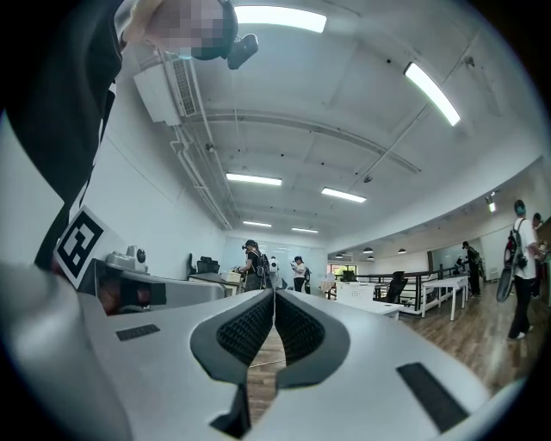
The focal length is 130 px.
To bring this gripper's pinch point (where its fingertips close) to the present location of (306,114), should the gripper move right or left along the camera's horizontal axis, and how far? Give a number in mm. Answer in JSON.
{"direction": "right", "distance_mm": 539}

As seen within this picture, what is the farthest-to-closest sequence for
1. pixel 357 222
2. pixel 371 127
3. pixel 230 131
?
pixel 357 222 → pixel 230 131 → pixel 371 127

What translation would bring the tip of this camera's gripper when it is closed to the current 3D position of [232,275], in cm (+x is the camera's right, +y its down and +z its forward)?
(-70.3, 80.2, 189.2)

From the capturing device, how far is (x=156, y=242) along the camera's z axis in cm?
219.5

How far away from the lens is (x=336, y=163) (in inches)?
119.53

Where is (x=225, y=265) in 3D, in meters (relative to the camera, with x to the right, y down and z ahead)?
(-2.401, 2.037, 5.851)

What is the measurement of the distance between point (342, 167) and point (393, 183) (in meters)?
1.82

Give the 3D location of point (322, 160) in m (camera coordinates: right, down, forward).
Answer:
(1.218, -1.617, 3.046)

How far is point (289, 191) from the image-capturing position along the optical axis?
180.97 inches

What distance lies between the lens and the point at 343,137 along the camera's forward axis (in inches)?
83.17

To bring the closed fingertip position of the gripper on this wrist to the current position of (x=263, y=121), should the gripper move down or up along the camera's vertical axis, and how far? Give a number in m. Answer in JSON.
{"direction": "up", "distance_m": 1.930}

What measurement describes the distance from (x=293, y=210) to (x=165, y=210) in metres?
4.90

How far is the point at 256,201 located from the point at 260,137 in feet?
10.29

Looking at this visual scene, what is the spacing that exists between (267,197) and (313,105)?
3744mm

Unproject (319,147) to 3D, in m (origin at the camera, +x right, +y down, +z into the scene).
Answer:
(1.034, -1.752, 2.670)

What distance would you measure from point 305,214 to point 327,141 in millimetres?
4069

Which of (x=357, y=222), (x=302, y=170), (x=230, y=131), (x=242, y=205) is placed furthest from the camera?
(x=242, y=205)

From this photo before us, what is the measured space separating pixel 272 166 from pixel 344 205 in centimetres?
336.9

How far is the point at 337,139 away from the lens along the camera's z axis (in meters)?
2.38

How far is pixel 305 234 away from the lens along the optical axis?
6.75 meters

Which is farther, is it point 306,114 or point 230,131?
point 230,131

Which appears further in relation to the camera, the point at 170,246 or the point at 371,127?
the point at 170,246

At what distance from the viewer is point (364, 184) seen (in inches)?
136.80

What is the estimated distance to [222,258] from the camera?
234.16 inches

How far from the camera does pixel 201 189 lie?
3.17 meters

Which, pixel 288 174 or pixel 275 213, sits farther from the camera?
pixel 275 213

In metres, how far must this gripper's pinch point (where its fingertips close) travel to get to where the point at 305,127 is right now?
2.73
